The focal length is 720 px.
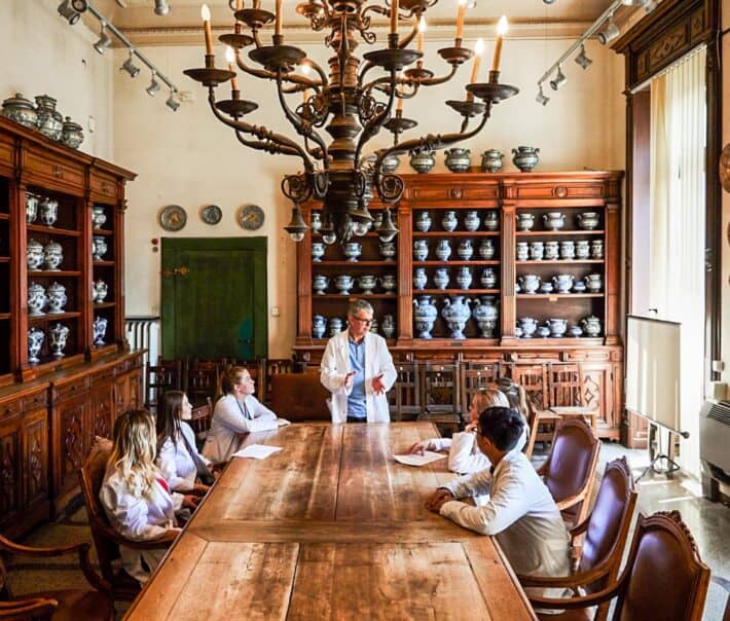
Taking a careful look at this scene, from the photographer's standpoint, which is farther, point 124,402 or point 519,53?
point 519,53

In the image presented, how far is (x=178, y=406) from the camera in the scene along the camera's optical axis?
3.74m

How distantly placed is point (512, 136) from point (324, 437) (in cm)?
460

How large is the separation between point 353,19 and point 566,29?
498 centimetres

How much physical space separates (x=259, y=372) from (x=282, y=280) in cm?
135

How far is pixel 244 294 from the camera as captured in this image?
25.0 feet

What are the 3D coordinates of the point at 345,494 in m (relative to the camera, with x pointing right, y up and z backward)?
(-0.08, -0.74, -2.93)

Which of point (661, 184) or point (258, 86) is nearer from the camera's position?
point (661, 184)

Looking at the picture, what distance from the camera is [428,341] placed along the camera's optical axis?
7.14 metres

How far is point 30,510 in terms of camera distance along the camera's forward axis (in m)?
4.49

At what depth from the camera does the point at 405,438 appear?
3986 mm

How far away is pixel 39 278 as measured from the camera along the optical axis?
5.79m

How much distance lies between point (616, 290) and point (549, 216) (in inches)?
38.4

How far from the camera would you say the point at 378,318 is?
7.44 m

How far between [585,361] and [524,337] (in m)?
0.62

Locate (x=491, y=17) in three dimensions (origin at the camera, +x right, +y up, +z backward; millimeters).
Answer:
(1282, 2953, -7316)

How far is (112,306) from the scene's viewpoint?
6.68 meters

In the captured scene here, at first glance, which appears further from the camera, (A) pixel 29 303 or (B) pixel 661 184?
(B) pixel 661 184

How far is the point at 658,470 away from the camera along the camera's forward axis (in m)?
5.90

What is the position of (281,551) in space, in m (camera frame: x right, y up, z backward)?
(-0.27, -0.76, -2.29)

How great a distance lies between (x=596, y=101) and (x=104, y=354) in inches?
211

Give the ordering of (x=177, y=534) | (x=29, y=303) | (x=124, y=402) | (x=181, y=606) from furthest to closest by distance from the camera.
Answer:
(x=124, y=402), (x=29, y=303), (x=177, y=534), (x=181, y=606)

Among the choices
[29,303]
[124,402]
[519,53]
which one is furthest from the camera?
[519,53]
